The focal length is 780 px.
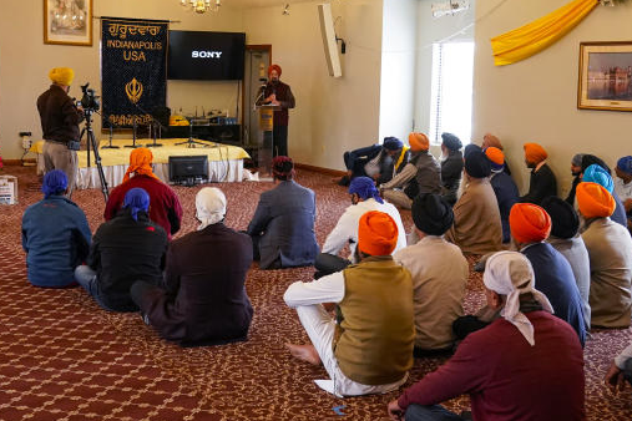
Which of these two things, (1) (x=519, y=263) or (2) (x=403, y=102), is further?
(2) (x=403, y=102)

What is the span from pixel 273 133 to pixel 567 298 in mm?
8575

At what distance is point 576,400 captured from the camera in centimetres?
260

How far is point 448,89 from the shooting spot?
11.0 metres

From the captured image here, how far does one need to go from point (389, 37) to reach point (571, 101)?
3.32m

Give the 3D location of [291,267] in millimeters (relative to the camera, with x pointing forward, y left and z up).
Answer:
(6020, 192, -433)

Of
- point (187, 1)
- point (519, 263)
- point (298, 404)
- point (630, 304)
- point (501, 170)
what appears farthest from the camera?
point (187, 1)

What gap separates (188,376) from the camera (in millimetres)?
3859

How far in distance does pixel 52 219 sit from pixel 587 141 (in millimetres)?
5632

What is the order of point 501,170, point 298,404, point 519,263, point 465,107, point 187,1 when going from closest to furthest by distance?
point 519,263
point 298,404
point 501,170
point 465,107
point 187,1

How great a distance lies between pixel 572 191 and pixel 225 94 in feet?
26.1

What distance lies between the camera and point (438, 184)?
7.61m

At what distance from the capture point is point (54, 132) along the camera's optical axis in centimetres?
824

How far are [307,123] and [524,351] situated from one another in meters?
10.3

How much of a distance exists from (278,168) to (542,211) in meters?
2.42

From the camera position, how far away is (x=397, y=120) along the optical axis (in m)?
11.3

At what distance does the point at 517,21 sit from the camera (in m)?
8.88

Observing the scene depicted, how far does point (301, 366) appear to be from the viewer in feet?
13.1

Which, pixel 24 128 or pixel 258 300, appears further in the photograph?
pixel 24 128

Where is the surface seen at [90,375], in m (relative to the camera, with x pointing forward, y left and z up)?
(3.85, 1.11, -0.81)

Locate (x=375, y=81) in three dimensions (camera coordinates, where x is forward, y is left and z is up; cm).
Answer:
(1107, -85, 185)

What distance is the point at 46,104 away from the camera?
8233 mm

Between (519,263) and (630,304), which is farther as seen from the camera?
(630,304)
